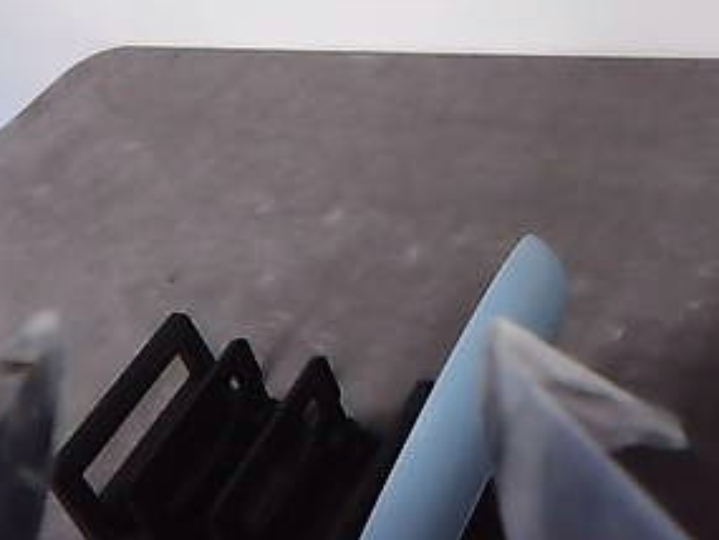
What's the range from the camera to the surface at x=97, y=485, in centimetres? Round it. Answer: 67 cm
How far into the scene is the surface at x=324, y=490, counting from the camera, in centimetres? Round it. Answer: 61 cm
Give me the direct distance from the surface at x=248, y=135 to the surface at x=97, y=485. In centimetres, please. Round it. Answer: 34 cm
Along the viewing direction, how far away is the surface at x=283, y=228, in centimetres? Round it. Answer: 80 cm
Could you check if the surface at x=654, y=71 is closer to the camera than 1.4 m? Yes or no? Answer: yes
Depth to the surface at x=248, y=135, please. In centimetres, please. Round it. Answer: 91 cm
